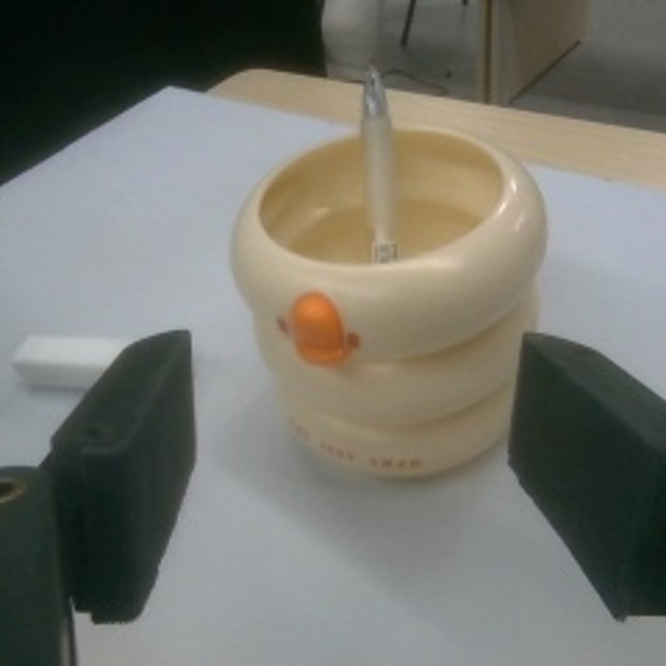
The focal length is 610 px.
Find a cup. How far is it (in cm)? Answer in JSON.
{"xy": [392, 298], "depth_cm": 16.4}
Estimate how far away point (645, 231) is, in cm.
30.3
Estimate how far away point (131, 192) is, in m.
0.431
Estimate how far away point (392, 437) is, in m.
0.207
